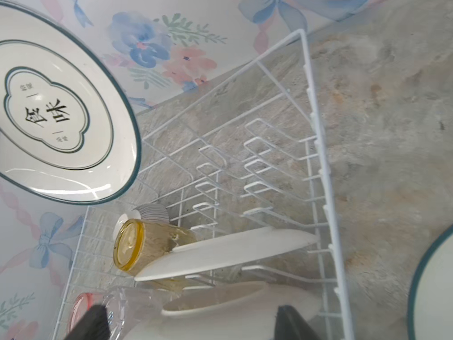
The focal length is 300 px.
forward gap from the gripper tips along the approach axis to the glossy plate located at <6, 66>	0.17m
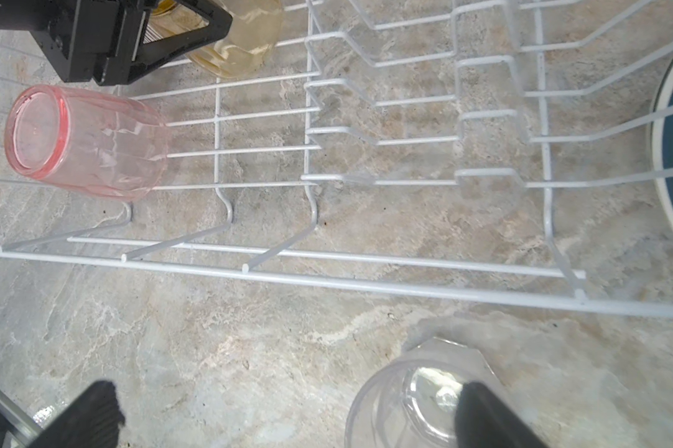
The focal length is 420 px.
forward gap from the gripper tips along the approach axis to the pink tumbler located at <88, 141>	0.21m
